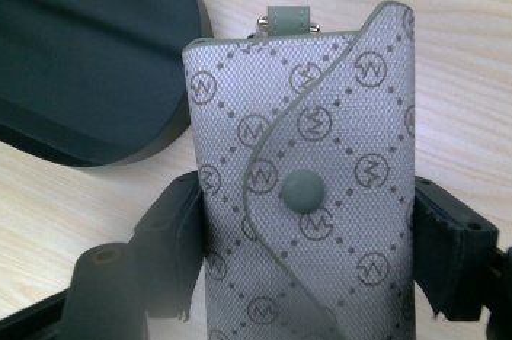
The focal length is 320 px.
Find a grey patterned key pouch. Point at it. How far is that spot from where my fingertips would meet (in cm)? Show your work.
Where the fingertips would meet: pixel (296, 192), depth ≈ 11.2 cm
Grey patterned key pouch: pixel (300, 98), depth ≈ 7.4 cm
Ahead = object depth − fingertip depth = 7.4 − 11.2 = -3.8 cm
Right of the fingertips ≈ -0.2 cm
Down from the fingertips ≈ -2.4 cm
Straight-line distance = √(ahead² + right² + down²) = √((-3.8)² + (-0.2)² + (-2.4)²) = 4.5 cm
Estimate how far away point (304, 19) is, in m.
0.080
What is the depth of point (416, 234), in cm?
8.2
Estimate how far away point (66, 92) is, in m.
0.219
